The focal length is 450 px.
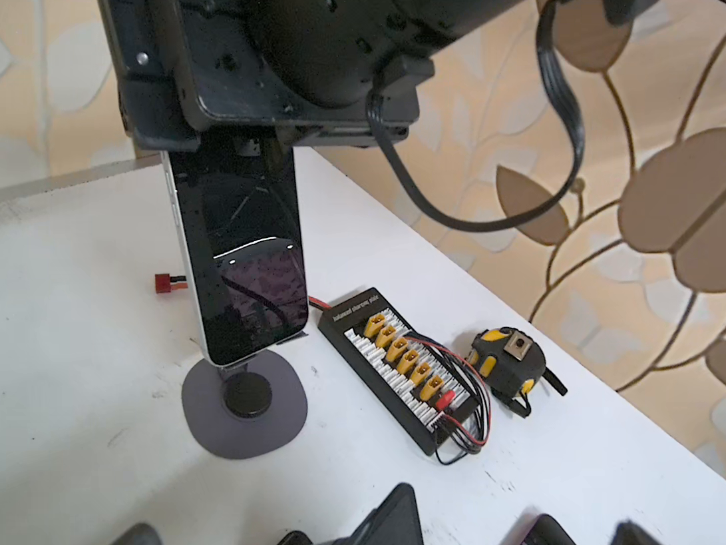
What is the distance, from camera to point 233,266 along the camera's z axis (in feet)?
0.820

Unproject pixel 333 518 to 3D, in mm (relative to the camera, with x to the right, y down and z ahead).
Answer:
(-18, 147, 280)

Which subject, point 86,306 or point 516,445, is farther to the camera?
point 516,445

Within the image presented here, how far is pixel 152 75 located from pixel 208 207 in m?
0.082

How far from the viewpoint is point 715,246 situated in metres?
0.425

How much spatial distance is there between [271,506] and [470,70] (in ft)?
1.512

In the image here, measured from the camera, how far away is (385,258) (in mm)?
486

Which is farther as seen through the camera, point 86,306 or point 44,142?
point 44,142

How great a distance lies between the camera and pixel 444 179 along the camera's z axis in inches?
22.78

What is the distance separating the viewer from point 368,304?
0.401 meters

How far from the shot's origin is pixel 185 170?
0.218 metres

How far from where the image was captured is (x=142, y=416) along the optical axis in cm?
28.8

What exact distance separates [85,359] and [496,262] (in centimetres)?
45.4

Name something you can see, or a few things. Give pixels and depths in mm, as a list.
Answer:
- charging plate [400,367]: 364 mm

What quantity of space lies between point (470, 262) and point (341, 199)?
7.65 inches

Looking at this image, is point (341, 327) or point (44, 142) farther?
point (44, 142)

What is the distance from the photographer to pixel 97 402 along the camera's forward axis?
28.6cm

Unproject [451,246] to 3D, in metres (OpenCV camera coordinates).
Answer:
(0.123, -0.032, 0.605)
